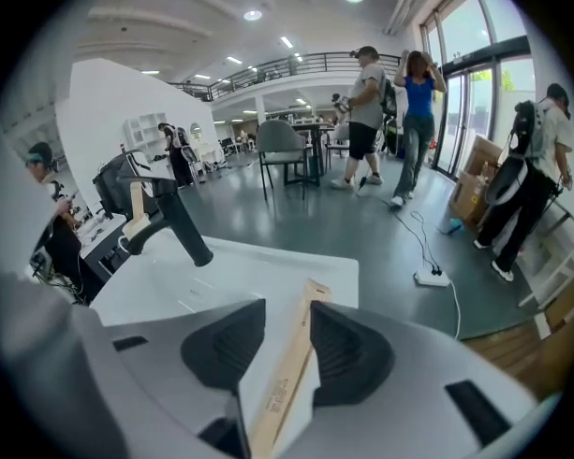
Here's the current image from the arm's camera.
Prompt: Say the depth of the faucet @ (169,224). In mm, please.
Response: Approximately 202 mm

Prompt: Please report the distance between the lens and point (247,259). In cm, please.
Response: Approximately 27.0 cm

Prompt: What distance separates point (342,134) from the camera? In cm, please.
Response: Approximately 197.8 cm

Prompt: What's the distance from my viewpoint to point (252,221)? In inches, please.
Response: Approximately 51.3 in

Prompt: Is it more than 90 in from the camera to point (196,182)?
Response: Yes

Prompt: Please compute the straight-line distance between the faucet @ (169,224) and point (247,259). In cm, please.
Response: Approximately 15.6 cm

